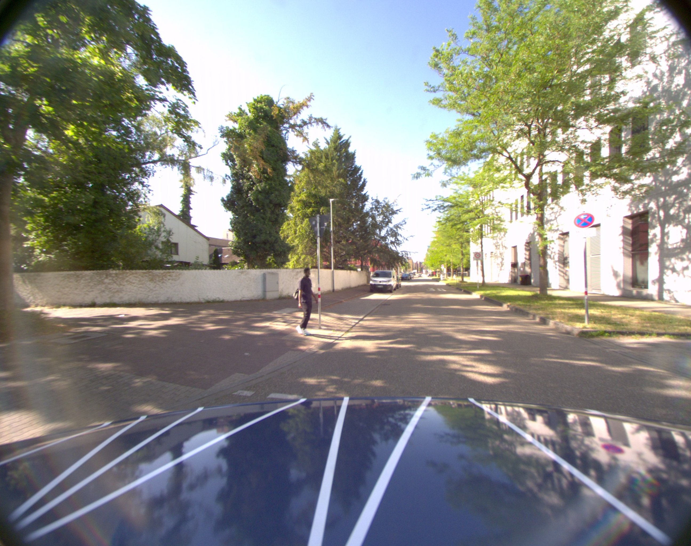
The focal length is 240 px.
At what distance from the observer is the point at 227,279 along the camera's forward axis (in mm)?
11986

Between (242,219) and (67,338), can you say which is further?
(242,219)

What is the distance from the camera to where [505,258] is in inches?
1177

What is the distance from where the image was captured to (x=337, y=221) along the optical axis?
73.5 feet

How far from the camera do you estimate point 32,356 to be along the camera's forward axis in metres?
4.94

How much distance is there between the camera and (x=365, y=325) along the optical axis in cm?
833

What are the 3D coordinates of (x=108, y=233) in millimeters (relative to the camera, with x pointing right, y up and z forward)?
(-11825, 2072, 12047)

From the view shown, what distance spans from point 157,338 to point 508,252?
110ft

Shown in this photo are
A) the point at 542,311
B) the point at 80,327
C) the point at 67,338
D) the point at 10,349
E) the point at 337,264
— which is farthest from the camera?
the point at 337,264

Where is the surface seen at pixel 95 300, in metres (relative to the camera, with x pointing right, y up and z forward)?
(-10.90, -1.06, 10.53)

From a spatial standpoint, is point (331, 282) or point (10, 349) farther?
point (331, 282)

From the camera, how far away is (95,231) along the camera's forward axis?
37.3 feet

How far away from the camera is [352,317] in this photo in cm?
949

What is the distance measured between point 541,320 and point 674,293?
25.1 feet

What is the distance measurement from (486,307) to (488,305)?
83cm

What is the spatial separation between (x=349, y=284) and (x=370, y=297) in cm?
599

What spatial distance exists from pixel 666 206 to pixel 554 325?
9.37m

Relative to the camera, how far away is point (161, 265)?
451 inches

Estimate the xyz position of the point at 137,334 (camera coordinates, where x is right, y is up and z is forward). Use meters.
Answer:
(-5.57, -1.57, 6.45)

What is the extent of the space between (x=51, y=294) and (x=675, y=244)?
88.0ft

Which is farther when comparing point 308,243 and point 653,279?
point 308,243

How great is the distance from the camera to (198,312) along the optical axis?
9.76m

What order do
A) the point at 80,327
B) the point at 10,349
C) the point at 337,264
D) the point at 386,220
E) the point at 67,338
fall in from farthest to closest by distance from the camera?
the point at 386,220
the point at 337,264
the point at 80,327
the point at 67,338
the point at 10,349
